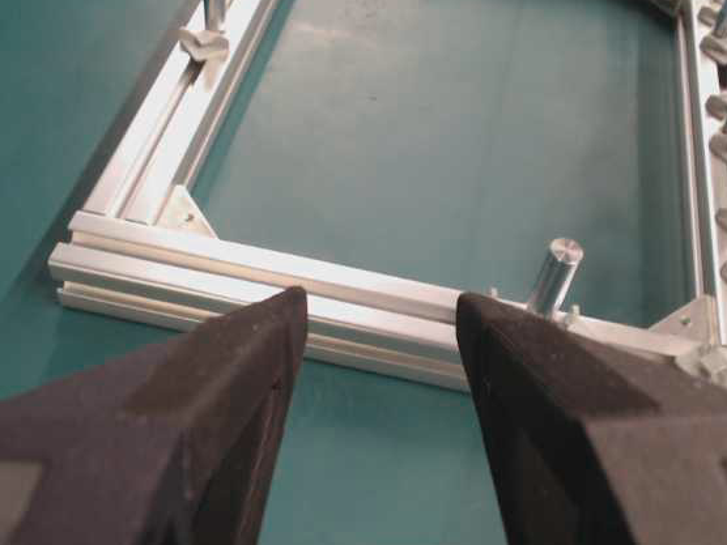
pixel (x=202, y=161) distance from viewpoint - 0.406 m
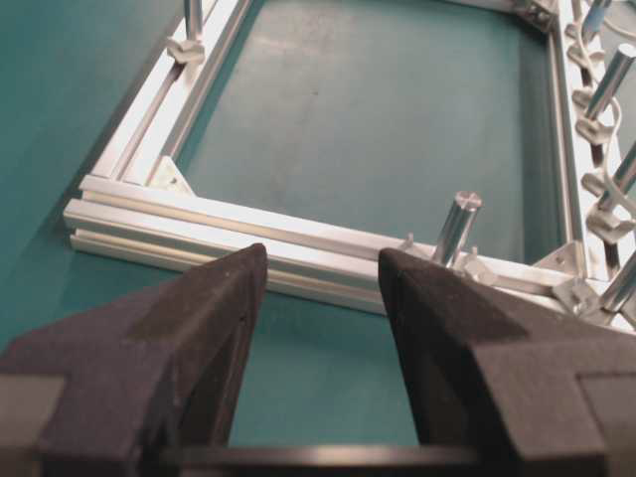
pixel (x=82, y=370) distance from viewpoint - 0.073 m
